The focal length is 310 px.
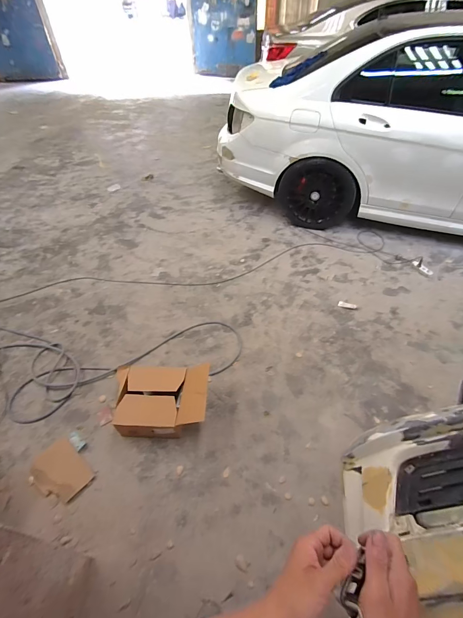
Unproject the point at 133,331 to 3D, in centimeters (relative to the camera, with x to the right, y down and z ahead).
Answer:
(-64.7, 15.0, 207.3)

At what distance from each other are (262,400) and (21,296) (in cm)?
185.1

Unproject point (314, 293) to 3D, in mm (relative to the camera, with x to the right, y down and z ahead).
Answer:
(590, -111, 2242)

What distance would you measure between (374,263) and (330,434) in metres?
1.364

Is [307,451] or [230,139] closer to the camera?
[307,451]

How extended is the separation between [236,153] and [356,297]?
1.566 m

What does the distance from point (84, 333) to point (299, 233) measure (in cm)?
186.4

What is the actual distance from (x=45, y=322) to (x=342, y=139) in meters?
2.454

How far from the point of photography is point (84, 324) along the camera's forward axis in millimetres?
2100

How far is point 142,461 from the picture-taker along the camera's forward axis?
61.16 inches

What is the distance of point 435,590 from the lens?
552mm

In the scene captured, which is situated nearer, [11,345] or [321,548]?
[321,548]

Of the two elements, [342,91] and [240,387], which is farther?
[342,91]

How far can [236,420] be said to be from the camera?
1.649 meters

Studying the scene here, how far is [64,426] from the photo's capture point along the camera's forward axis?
1.692 meters

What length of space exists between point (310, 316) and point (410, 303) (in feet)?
2.258

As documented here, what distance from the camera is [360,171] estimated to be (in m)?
2.405

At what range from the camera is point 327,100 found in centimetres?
219.6

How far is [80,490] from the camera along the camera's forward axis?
1471 mm

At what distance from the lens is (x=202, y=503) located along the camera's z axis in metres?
1.428

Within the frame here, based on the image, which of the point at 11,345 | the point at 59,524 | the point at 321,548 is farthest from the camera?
the point at 11,345

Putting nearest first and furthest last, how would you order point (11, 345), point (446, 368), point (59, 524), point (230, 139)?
point (59, 524), point (446, 368), point (11, 345), point (230, 139)

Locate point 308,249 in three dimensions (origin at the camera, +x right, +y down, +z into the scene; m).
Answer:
(0.620, -0.481, 2.527)
